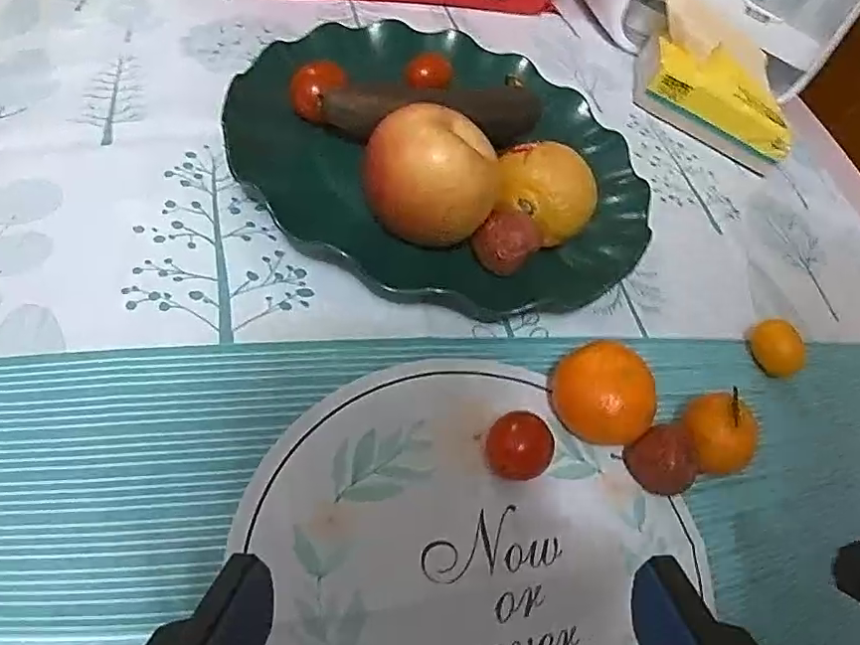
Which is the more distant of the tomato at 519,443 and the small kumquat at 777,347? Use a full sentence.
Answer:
From the camera's viewpoint, the farther of the tomato at 519,443 and the small kumquat at 777,347 is the small kumquat.
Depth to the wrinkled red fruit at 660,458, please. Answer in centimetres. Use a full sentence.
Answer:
The wrinkled red fruit at 660,458 appears at a camera distance of 25 centimetres.
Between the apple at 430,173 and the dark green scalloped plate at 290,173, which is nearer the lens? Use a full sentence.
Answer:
In this photo, of the dark green scalloped plate at 290,173 and the apple at 430,173, the one closer to the camera is the apple.
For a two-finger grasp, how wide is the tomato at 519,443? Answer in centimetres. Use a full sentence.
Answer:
Measured across, the tomato at 519,443 comes to 3 centimetres.
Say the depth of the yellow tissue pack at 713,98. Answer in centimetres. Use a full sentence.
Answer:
The yellow tissue pack at 713,98 is at a depth of 41 centimetres.
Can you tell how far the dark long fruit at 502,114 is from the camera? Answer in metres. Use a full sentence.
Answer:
Relative to the camera, the dark long fruit at 502,114 sits at a depth of 0.31 metres.
